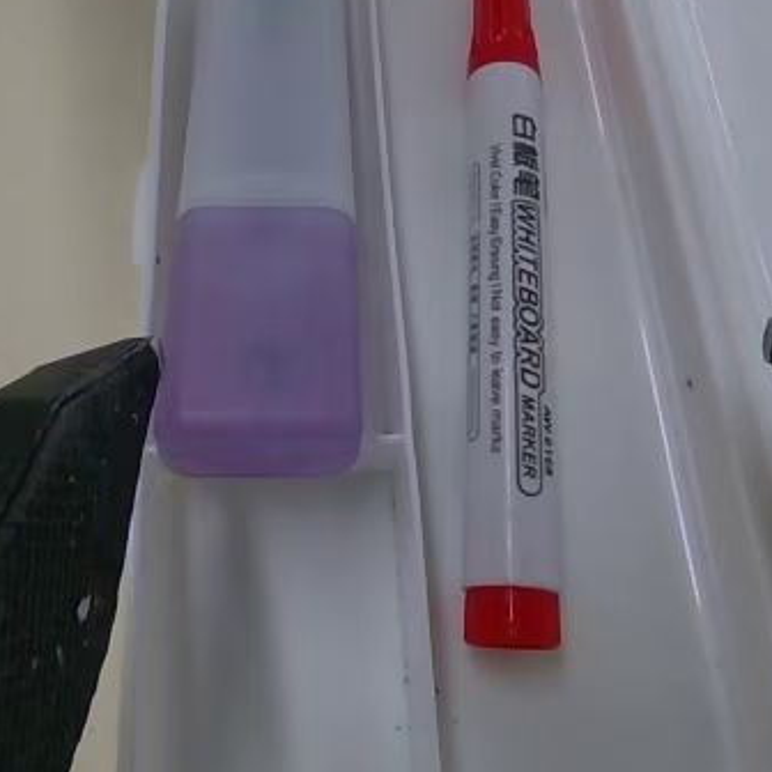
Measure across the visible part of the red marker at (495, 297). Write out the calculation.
True span ≈ 1.2 cm
Opposite edges: (469, 297), (543, 297)
Span in pixels = 543 - 469 = 74 px
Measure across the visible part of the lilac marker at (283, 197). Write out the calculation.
True span ≈ 2.7 cm
Opposite edges: (180, 197), (352, 197)
Span in pixels = 352 - 180 = 172 px
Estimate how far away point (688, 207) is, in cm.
15.7
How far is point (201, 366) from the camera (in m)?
0.125
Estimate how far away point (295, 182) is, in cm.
14.0
